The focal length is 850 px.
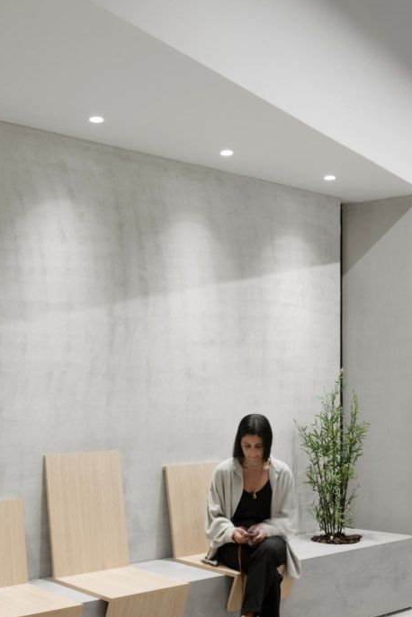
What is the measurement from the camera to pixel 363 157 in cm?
540

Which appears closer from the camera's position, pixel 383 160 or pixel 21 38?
pixel 21 38

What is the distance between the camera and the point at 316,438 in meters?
6.15

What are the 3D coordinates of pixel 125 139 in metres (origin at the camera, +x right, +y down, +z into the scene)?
(-0.46, -0.96, 4.95)

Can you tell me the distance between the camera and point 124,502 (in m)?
4.93

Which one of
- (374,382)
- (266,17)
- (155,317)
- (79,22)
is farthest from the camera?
(374,382)

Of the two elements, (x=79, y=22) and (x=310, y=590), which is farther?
(x=310, y=590)

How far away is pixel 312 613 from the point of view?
507cm

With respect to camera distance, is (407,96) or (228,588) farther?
(407,96)

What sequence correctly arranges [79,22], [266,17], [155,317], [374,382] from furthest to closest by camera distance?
[374,382], [155,317], [266,17], [79,22]

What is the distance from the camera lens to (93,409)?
483cm

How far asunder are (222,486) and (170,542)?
1.93ft

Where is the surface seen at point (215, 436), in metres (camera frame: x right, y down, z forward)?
(0.06, 0.83, 5.54)

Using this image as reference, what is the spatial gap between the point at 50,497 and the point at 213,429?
4.49ft

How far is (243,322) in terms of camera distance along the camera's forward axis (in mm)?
5794

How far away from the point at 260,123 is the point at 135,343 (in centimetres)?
146

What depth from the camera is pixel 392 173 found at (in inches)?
228

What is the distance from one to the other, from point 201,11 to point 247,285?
231cm

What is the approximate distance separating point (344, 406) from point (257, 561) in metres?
2.32

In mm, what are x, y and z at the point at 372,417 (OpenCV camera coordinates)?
(1253, 819, 6415)

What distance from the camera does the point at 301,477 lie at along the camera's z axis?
20.0ft

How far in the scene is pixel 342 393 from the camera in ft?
21.7

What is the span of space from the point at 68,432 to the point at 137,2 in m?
2.32
